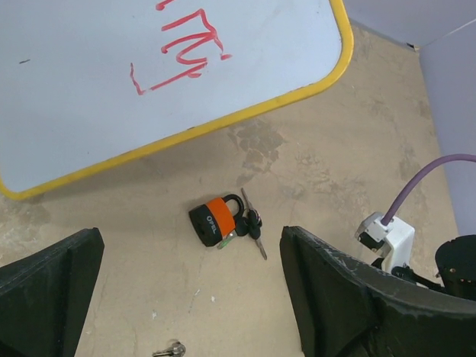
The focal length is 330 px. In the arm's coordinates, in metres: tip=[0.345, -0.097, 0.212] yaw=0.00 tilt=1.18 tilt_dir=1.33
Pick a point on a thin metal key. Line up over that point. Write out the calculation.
Thin metal key: pixel (255, 223)
Where the gripper would land: (94, 254)
Error right in the image: about 0.183 m
Error up in the image: about 0.043 m
Image right, in the arm's axes = (cos(yaw), sin(yaw)) = (cos(0.00), sin(0.00)) = (1.000, 0.000)
Image up, in the arm's axes = (-sin(yaw), cos(yaw)) = (0.000, 1.000)
Move = error right * image right + error up * image up = 0.183 * (1.000, 0.000) + 0.043 * (0.000, 1.000) = (0.183, 0.043) m
Target = tip + move = (0.345, -0.097) + (0.183, 0.043) = (0.528, -0.054) m
Length of the move = sqrt(0.183^2 + 0.043^2) = 0.188 m
Lined up to begin with (within 0.02 m)? 0.188 >= 0.02, so no
